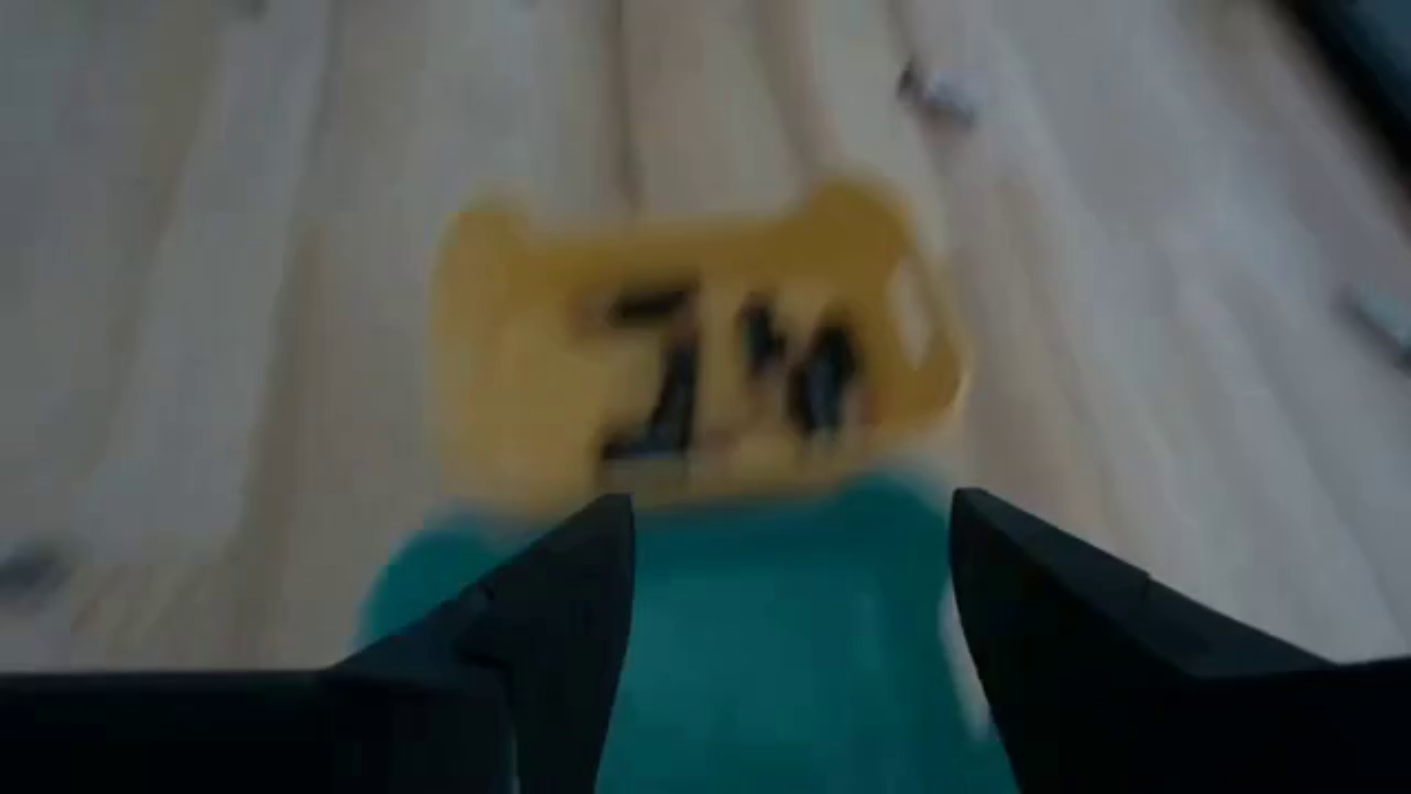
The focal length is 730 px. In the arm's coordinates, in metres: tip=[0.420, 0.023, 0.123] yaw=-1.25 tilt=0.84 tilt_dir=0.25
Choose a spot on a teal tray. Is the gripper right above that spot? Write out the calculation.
Teal tray: pixel (785, 693)
Going straight down, the gripper lands at: (713, 653)
Error right in the image ≈ 0.022 m
Error up in the image ≈ -0.012 m
Image right, in the arm's axes = (cos(yaw), sin(yaw)) = (cos(-1.25), sin(-1.25)) = (0.315, -0.949)
Image up, in the arm's axes = (-sin(yaw), cos(yaw)) = (0.949, 0.315)
Move = error right * image right + error up * image up = 0.022 * (0.315, -0.949) + (-0.012) * (0.949, 0.315) = (-0.004, -0.025) m
New position = tip + move = (0.420, 0.023) + (-0.004, -0.025) = (0.416, -0.002) m
Length of the move = sqrt((-0.004)^2 + (-0.025)^2) = 0.025 m
Lined up (within 0.02 m)? 0.025 >= 0.02, so no
